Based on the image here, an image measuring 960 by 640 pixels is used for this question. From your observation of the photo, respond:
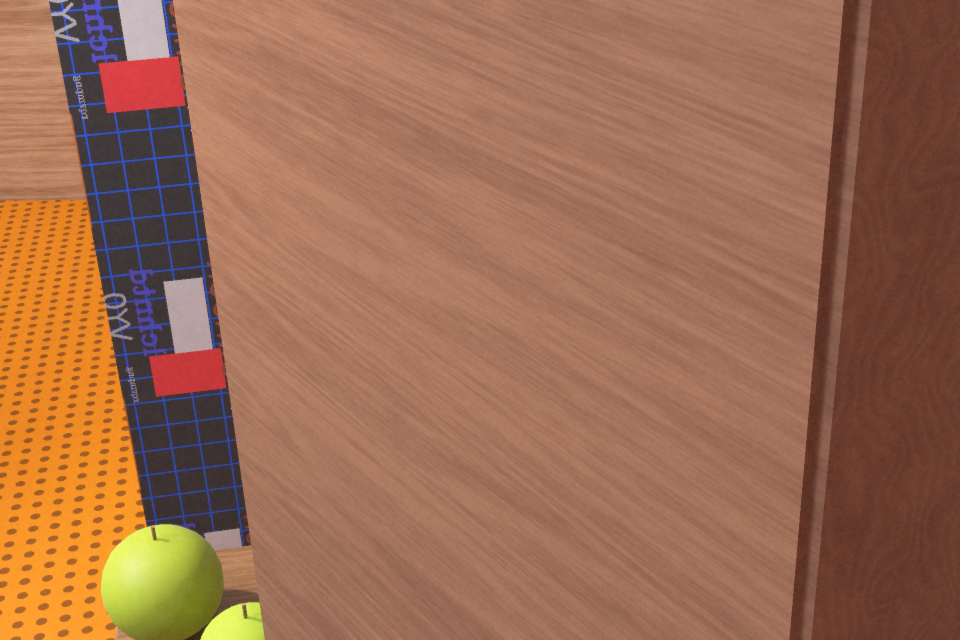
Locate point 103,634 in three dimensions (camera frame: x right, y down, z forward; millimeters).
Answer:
(-530, 442, 2011)

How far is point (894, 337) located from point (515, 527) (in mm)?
191

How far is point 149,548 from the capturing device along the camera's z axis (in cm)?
90.5

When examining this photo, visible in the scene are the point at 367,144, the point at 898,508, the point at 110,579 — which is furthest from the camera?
the point at 110,579

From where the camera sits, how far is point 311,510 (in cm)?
68.6

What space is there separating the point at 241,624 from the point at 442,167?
1.498 ft

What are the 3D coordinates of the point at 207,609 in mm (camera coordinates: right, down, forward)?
(-174, 185, 912)

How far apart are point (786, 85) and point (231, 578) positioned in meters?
0.731

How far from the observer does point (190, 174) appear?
1.144 meters

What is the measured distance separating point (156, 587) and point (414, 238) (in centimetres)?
45.9

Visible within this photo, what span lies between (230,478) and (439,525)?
744mm

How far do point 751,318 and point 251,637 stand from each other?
0.548 metres

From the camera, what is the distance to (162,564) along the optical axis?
89.7 centimetres

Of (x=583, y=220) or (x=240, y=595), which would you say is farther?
(x=240, y=595)

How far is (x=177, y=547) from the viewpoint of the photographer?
90.7 cm

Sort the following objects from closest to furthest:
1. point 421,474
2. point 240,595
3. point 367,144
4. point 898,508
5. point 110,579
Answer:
point 898,508, point 367,144, point 421,474, point 110,579, point 240,595

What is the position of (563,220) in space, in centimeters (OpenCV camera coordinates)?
(2.5, -3.0, 43.4)

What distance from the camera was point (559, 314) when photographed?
1.484 ft

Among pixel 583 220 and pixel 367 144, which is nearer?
pixel 583 220

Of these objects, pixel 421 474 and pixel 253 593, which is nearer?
pixel 421 474

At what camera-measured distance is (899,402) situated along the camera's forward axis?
0.383 meters

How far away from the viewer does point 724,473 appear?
0.407m

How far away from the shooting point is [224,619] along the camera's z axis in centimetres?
86.1
